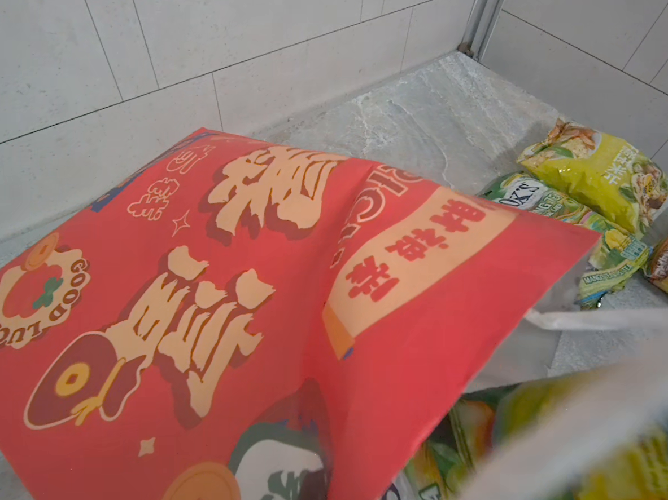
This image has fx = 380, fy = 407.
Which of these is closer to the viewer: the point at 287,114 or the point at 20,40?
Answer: The point at 20,40
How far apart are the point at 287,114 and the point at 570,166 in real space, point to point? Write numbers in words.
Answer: Thirty-four centimetres
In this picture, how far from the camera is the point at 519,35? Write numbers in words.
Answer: Sixty-five centimetres
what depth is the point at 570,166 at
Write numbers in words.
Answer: Forty-three centimetres
